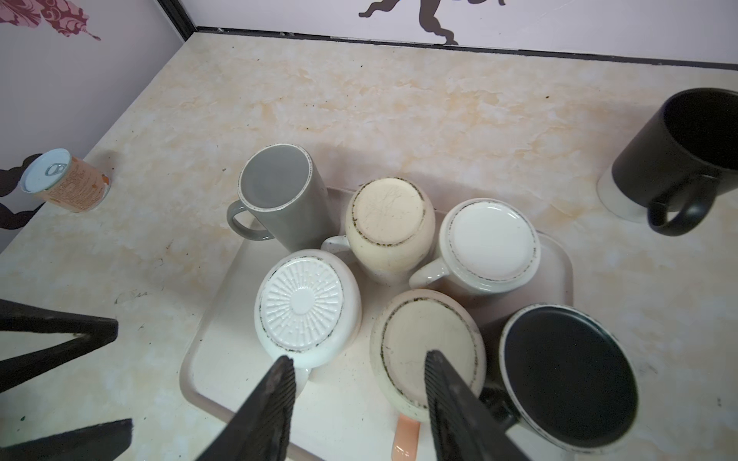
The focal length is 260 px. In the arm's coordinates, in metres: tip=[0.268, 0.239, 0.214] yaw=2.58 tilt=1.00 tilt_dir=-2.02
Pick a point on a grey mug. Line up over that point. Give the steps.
Grey mug: pixel (283, 193)
Going straight down, the gripper lands at: (381, 371)
Error right in the picture ≈ -0.081 m
Error up in the picture ≈ 0.134 m
Picture right, in the arm's axes = (cos(yaw), sin(yaw)) = (cos(2.58), sin(2.58)) = (-0.846, 0.533)
Picture up, in the arm's axes = (-sin(yaw), cos(yaw)) = (-0.533, -0.846)
Move = error right × picture right + error up × picture up = -0.081 × (-0.846, 0.533) + 0.134 × (-0.533, -0.846) = (-0.003, -0.157) m
Target = tip + move = (0.268, 0.239) + (-0.003, -0.157) = (0.265, 0.082) m
Length of the move = √((-0.003)² + (-0.157)²) = 0.157 m
Lined up already (within 0.02 m)? 0.157 ≥ 0.02, so no
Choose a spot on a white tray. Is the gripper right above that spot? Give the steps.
White tray: pixel (344, 417)
Going straight down, the gripper lands at: (381, 371)
Error right in the picture ≈ -0.046 m
Error up in the picture ≈ -0.035 m
Picture right, in the arm's axes = (cos(yaw), sin(yaw)) = (cos(2.58), sin(2.58)) = (-0.846, 0.533)
Picture up, in the arm's axes = (-sin(yaw), cos(yaw)) = (-0.533, -0.846)
Move = error right × picture right + error up × picture up = -0.046 × (-0.846, 0.533) + (-0.035) × (-0.533, -0.846) = (0.058, 0.005) m
Target = tip + move = (0.268, 0.239) + (0.058, 0.005) = (0.326, 0.244) m
Length of the move = √(0.058² + 0.005²) = 0.058 m
Lined up (within 0.02 m)? 0.058 ≥ 0.02, so no
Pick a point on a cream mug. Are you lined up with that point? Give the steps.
Cream mug: pixel (390, 216)
Going straight down, the gripper lands at: (381, 371)
Error right in the picture ≈ 0.015 m
Error up in the picture ≈ 0.113 m
Picture right, in the arm's axes = (cos(yaw), sin(yaw)) = (cos(2.58), sin(2.58)) = (-0.846, 0.533)
Picture up, in the arm's axes = (-sin(yaw), cos(yaw)) = (-0.533, -0.846)
Move = error right × picture right + error up × picture up = 0.015 × (-0.846, 0.533) + 0.113 × (-0.533, -0.846) = (-0.073, -0.088) m
Target = tip + move = (0.268, 0.239) + (-0.073, -0.088) = (0.195, 0.151) m
Length of the move = √((-0.073)² + (-0.088)²) = 0.114 m
Lined up (within 0.02 m)? 0.114 ≥ 0.02, so no
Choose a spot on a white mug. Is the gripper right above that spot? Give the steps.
White mug: pixel (488, 250)
Going straight down, the gripper lands at: (381, 371)
Error right in the picture ≈ 0.094 m
Error up in the picture ≈ 0.083 m
Picture right, in the arm's axes = (cos(yaw), sin(yaw)) = (cos(2.58), sin(2.58)) = (-0.846, 0.533)
Picture up, in the arm's axes = (-sin(yaw), cos(yaw)) = (-0.533, -0.846)
Move = error right × picture right + error up × picture up = 0.094 × (-0.846, 0.533) + 0.083 × (-0.533, -0.846) = (-0.124, -0.020) m
Target = tip + move = (0.268, 0.239) + (-0.124, -0.020) = (0.144, 0.219) m
Length of the move = √((-0.124)² + (-0.020)²) = 0.126 m
Lined up (within 0.02 m)? 0.126 ≥ 0.02, so no
